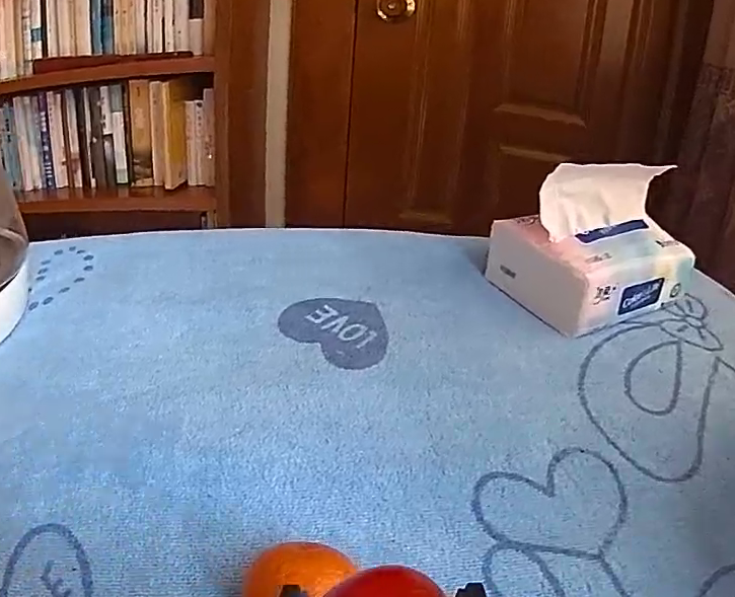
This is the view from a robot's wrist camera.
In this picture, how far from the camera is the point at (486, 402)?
12 in.

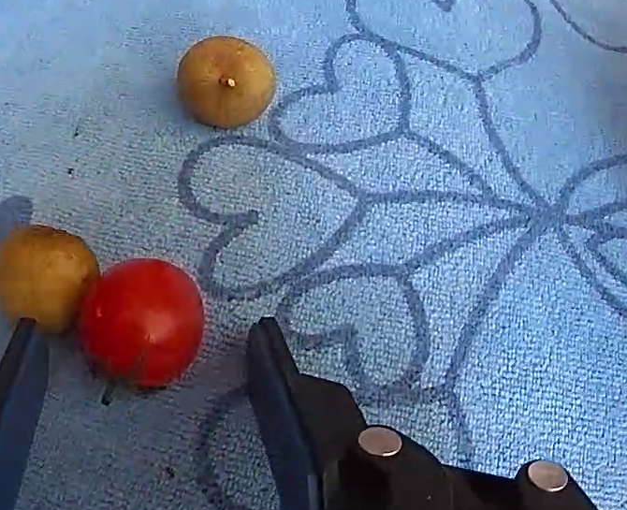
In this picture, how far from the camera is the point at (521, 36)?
8 in.

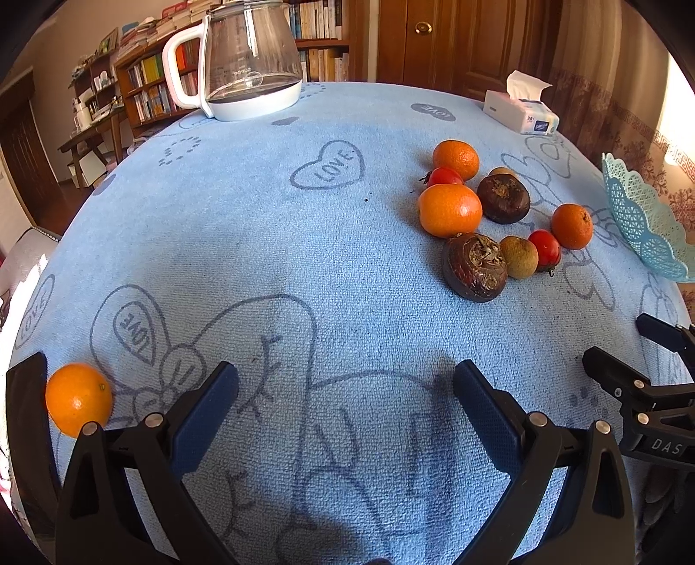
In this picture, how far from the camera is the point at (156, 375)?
4 in.

